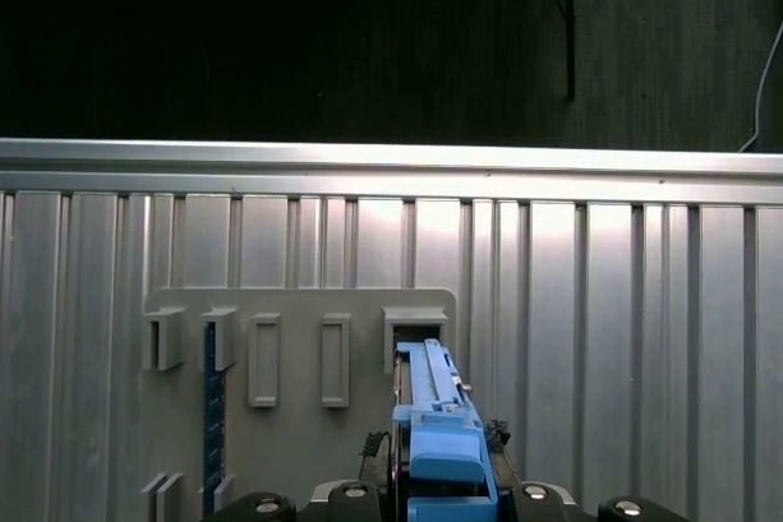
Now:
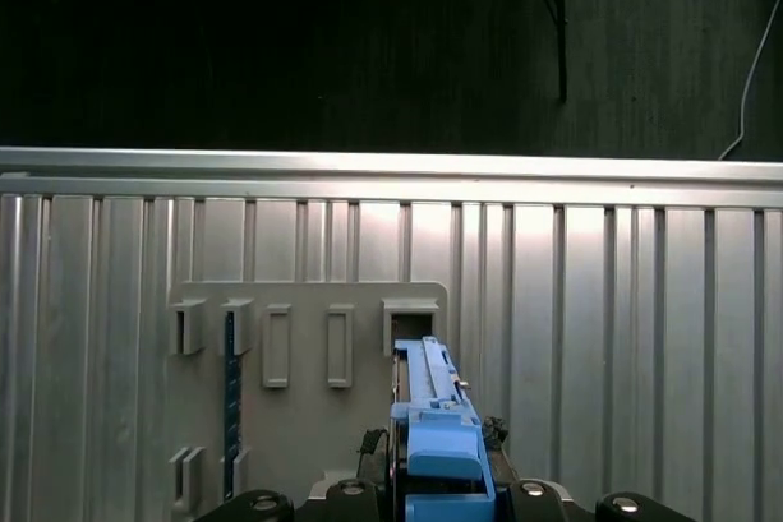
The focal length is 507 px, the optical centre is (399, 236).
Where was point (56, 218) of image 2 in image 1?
[20, 217]
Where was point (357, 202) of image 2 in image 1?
[355, 199]
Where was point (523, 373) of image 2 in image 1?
[540, 390]
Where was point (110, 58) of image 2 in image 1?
[103, 54]
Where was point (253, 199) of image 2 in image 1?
[239, 196]
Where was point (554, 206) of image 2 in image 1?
[576, 203]
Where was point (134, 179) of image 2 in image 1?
[107, 173]
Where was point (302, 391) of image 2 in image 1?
[292, 411]
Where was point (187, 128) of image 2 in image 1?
[182, 126]
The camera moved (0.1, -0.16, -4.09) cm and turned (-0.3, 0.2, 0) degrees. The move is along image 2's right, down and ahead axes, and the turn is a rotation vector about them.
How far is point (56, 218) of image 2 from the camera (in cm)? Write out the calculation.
Match in image 1: (20, 217)
Lens distortion: small
Without the rotation = (20, 217) rotated by (0.3, -0.2, 0) degrees = (17, 214)
Shift in x = 17 - 56 = -39 px
Pixels from centre = 17 - 399 = -382 px
Depth = (focal length * move right - pixels from centre * move ahead) / shift = (507 * 0.1 - (-382) * (-4.09)) / (-39) = (50.7 - 1562.38) / (-39) = -1511.68 / (-39) = 38.8 cm
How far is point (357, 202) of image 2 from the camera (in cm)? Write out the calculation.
Match in image 1: (355, 199)
Lens distortion: small
Without the rotation = (355, 199) rotated by (0.3, -0.2, 0) degrees = (353, 196)
Shift in y = 196 - 202 = -6 px, too small to triangulate
Depth ~ 38.5 cm
